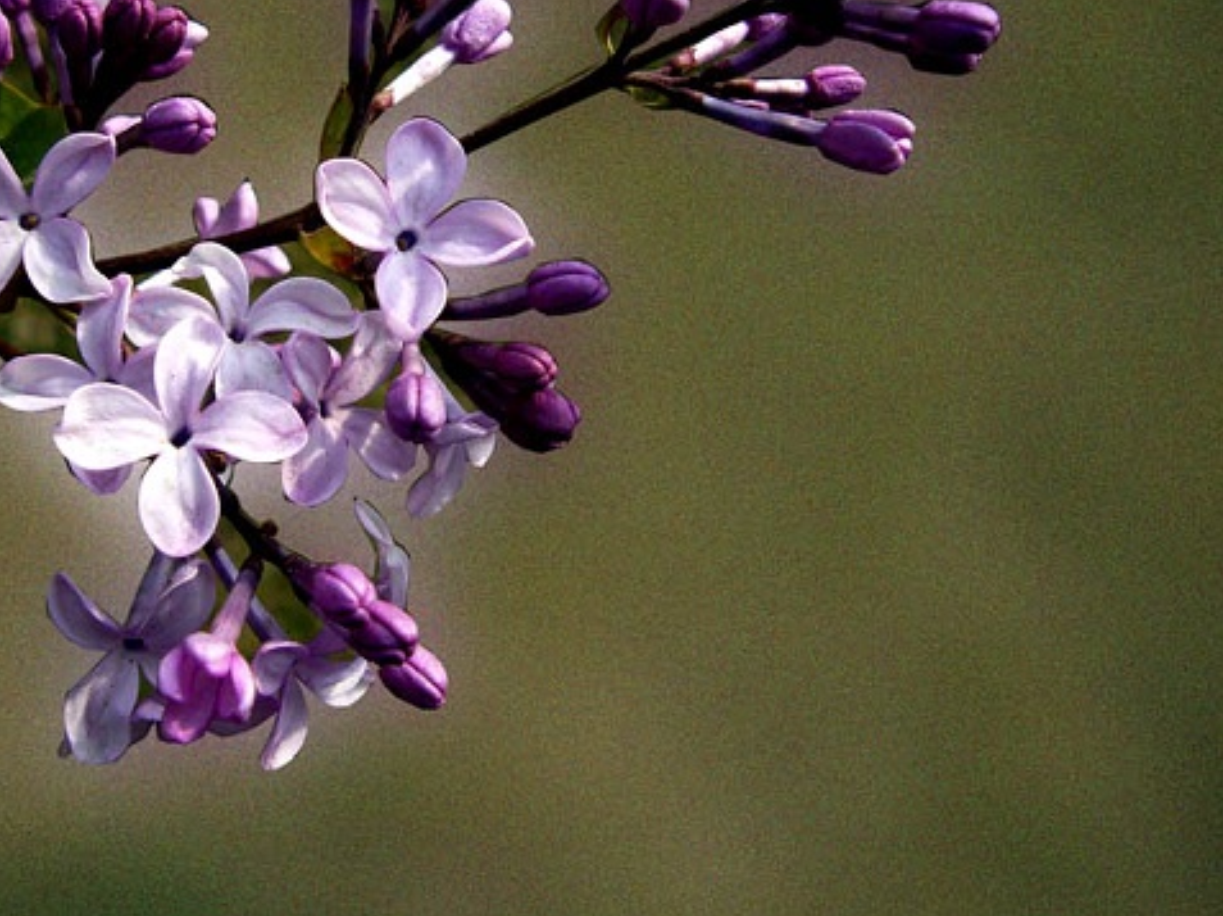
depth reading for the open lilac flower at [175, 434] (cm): 19
